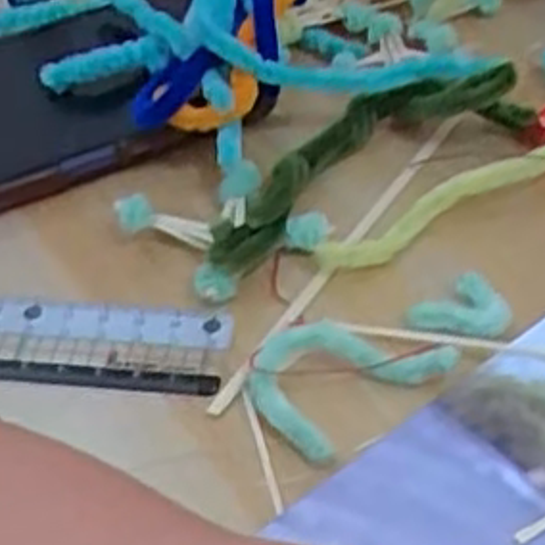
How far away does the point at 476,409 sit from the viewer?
0.274m

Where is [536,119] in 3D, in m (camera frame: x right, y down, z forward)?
(0.082, -0.047, 0.355)

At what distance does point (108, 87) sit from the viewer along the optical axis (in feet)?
1.227

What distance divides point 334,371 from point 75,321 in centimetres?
7.3

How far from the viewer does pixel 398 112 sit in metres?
0.372

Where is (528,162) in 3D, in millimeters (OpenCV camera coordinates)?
(75, -32, 336)

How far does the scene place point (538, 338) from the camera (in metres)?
0.291

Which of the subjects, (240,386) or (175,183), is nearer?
(240,386)

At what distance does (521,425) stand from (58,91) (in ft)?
0.615

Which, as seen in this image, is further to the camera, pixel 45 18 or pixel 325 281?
pixel 45 18

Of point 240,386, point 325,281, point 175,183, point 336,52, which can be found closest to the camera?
point 240,386

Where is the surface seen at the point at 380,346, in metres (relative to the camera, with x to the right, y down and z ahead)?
(0.028, 0.019, 0.295)

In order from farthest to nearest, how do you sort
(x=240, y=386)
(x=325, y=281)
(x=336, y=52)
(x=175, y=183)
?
(x=336, y=52)
(x=175, y=183)
(x=325, y=281)
(x=240, y=386)

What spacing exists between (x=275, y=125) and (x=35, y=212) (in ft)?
0.276

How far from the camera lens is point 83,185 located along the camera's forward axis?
353 mm

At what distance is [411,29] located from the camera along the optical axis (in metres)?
0.396

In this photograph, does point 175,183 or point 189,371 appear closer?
point 189,371

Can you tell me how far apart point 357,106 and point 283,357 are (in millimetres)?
105

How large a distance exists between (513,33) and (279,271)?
0.160m

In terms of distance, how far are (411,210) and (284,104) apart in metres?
0.072

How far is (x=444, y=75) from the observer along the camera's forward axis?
36.2cm

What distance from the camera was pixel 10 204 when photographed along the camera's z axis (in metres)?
0.345

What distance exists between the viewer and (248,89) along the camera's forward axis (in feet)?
1.143
